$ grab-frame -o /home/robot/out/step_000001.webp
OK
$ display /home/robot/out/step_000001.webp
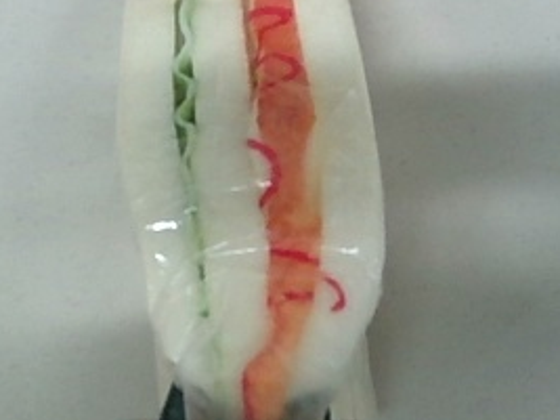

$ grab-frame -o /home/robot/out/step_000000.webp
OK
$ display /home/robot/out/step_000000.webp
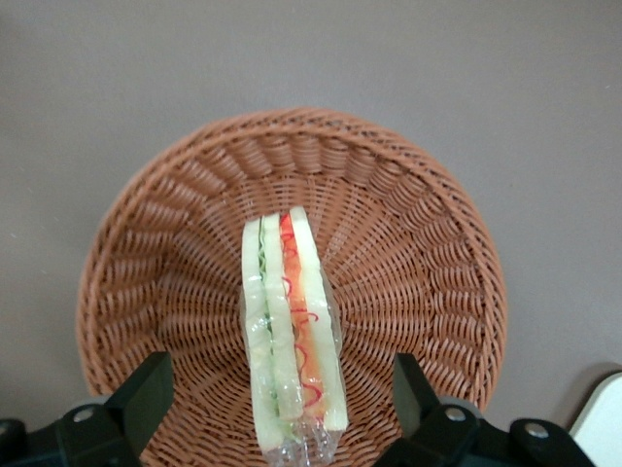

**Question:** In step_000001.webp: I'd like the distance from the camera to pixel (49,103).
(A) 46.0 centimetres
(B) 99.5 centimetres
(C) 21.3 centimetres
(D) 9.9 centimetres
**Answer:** C

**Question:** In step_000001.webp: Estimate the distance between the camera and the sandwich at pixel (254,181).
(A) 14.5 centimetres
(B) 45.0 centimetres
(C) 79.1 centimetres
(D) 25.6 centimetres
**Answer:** A

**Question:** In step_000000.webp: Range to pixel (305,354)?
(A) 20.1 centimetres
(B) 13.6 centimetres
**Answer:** A

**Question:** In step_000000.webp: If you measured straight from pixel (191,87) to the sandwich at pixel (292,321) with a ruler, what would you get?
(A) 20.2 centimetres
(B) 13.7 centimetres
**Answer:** A

